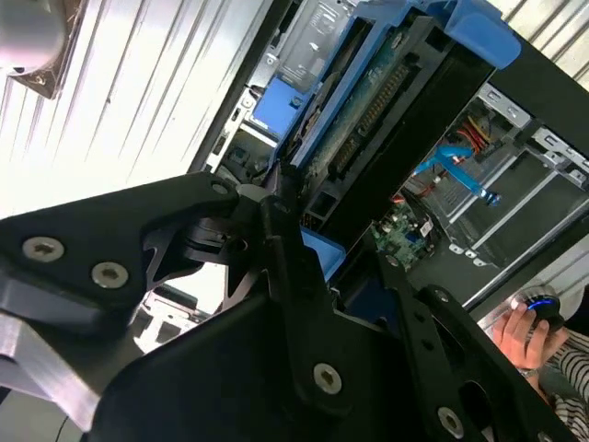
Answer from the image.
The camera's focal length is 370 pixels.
Question: depth from camera for the surface at (490, 209)
Answer: Approximately 0.375 m

Question: How far away from the viewer does the surface at (494, 158) sit?
Answer: Approximately 0.367 m

Question: I'd like the distance from the camera to the surface at (570, 389).
Answer: Approximately 0.845 m

Question: Estimate the distance between the camera and the surface at (437, 61).
Answer: Approximately 0.102 m

Question: Straight-line distance, the surface at (436, 87) to the surface at (410, 357)?
Answer: Approximately 0.074 m

Question: Does the surface at (436, 87) or the surface at (410, 357) sit farther from the camera?
Answer: The surface at (436, 87)

